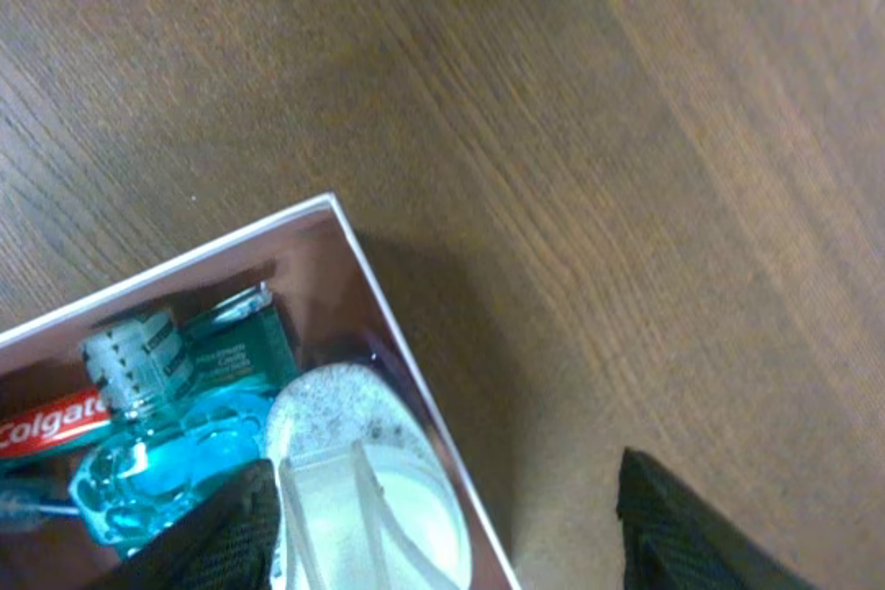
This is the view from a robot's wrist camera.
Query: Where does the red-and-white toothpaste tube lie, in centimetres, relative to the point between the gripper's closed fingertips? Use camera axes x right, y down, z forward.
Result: (-14.1, 1.7, 11.1)
